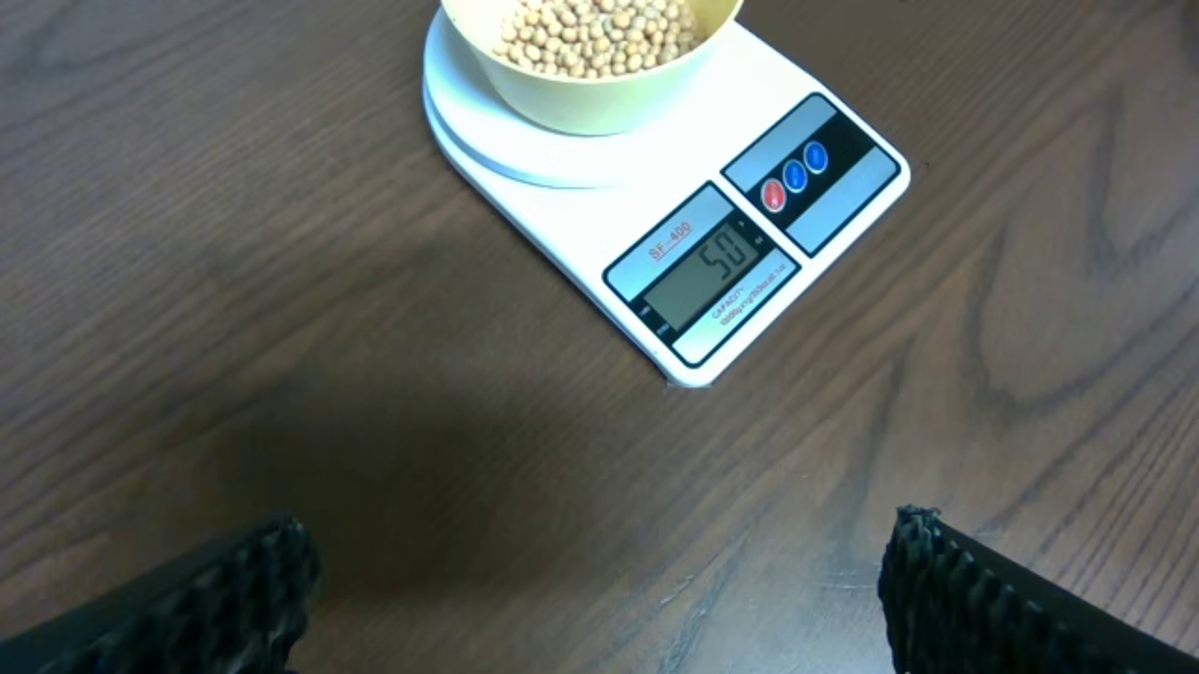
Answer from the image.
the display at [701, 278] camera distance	251 millimeters
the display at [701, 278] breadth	20 millimeters
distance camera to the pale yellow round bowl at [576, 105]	224 millimeters
